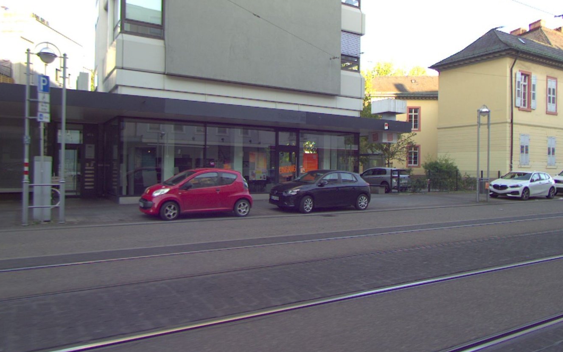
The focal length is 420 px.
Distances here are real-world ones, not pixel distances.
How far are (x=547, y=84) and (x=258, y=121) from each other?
80.8 ft

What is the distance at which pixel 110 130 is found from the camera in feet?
60.5

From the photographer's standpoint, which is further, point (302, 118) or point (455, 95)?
point (455, 95)

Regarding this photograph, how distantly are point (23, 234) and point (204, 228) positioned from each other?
383cm

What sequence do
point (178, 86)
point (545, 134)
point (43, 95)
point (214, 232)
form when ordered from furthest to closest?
point (545, 134)
point (178, 86)
point (43, 95)
point (214, 232)

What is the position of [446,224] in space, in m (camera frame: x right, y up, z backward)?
(3.87, -1.09, -10.06)

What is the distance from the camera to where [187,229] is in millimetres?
9709

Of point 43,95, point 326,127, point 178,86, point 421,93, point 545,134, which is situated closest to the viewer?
point 43,95

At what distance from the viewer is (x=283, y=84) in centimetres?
1881

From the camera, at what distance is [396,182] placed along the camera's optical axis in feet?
77.7

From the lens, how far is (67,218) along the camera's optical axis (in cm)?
1108

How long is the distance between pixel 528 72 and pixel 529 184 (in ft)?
36.3

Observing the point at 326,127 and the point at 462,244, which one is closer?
the point at 462,244

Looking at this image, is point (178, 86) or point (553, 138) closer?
point (178, 86)

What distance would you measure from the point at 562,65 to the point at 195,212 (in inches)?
1259

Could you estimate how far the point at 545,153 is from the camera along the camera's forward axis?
31252 millimetres

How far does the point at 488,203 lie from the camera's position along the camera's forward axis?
17851 millimetres

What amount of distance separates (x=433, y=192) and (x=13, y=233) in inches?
776

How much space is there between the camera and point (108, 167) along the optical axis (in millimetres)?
18442

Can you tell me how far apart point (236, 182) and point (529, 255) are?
8271 mm

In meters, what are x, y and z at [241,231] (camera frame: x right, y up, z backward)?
(-0.91, -1.20, -9.42)

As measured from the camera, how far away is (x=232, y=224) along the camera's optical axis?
10.7 m

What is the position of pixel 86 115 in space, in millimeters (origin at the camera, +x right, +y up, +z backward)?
(-8547, 2563, -17837)
